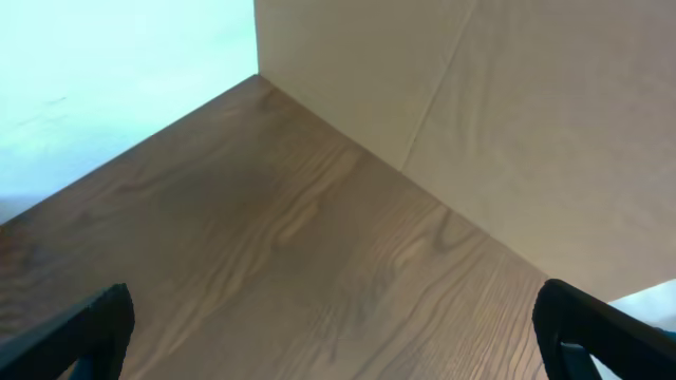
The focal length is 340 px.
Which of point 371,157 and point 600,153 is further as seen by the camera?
point 371,157

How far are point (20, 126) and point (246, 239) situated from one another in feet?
1.188

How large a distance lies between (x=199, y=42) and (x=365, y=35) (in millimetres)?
318

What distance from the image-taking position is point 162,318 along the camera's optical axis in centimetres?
49.9

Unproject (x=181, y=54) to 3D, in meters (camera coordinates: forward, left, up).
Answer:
(0.620, 0.280, 0.245)

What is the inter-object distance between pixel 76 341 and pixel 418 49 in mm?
520

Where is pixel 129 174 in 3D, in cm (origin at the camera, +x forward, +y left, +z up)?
(62.6, 37.8, 2.6)

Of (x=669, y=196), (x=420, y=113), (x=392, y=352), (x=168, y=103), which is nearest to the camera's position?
(x=669, y=196)

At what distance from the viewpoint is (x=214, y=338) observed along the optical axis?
49.3 cm

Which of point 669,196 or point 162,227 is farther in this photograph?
point 162,227

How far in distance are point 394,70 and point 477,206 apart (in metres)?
0.284

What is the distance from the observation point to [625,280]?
0.512 meters

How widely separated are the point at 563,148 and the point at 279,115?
0.529 meters

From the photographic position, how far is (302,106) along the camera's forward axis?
2.536ft

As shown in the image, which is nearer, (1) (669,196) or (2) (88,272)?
(1) (669,196)

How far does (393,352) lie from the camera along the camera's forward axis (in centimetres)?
51.0

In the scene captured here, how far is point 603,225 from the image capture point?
0.481m

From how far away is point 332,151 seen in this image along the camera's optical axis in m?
0.709

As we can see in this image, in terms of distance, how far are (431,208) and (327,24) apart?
0.382 metres

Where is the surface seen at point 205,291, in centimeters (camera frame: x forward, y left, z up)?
(52.7, 20.0, -15.9)

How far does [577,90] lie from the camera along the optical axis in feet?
1.308

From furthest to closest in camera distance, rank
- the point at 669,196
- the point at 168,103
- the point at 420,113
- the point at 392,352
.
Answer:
the point at 168,103 → the point at 420,113 → the point at 392,352 → the point at 669,196

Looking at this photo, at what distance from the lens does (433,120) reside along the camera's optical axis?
564mm
